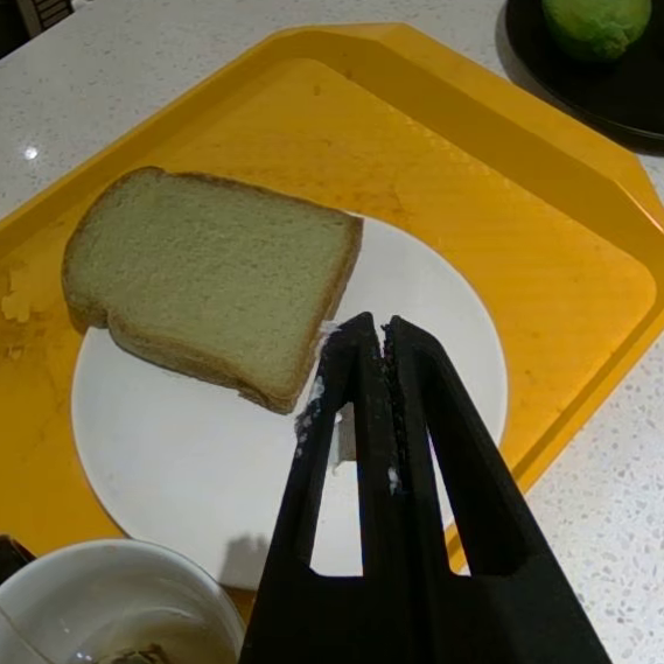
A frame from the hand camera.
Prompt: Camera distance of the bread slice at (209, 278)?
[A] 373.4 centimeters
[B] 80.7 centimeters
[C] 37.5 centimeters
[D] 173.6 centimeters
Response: C

